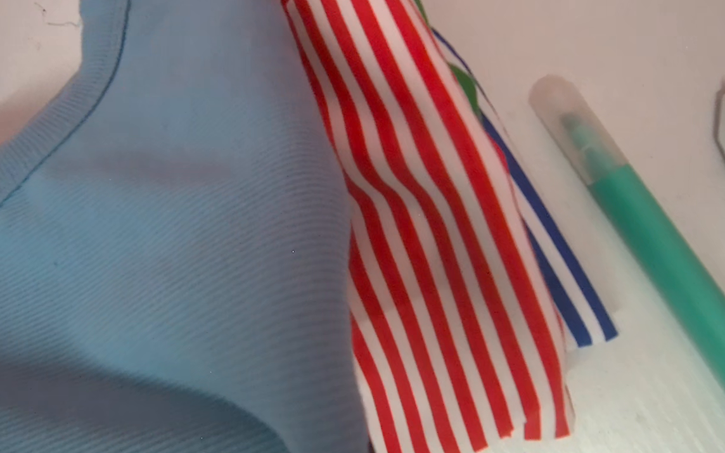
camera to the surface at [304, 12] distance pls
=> 15.1 centimetres
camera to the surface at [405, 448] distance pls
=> 14.8 centimetres
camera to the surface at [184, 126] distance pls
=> 13.5 centimetres
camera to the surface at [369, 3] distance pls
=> 14.1 centimetres
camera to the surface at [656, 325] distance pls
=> 16.6 centimetres
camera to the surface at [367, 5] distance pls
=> 14.1 centimetres
